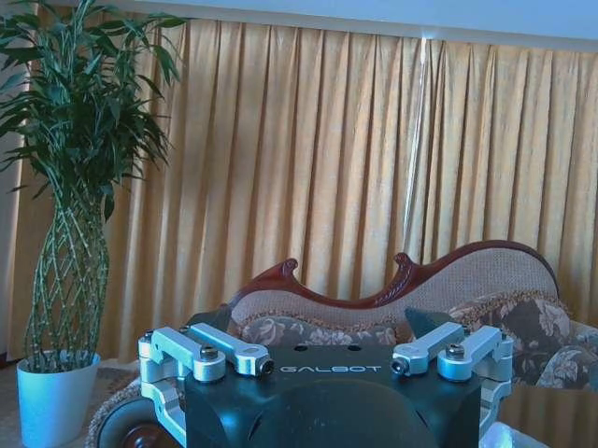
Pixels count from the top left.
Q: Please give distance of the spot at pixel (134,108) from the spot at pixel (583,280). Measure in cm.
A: about 287.1 cm
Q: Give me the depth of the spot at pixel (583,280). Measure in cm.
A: about 238.7 cm
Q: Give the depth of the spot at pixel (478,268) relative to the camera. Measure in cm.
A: about 181.6 cm
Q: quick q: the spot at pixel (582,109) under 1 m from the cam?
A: no
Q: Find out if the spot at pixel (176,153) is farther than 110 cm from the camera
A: yes
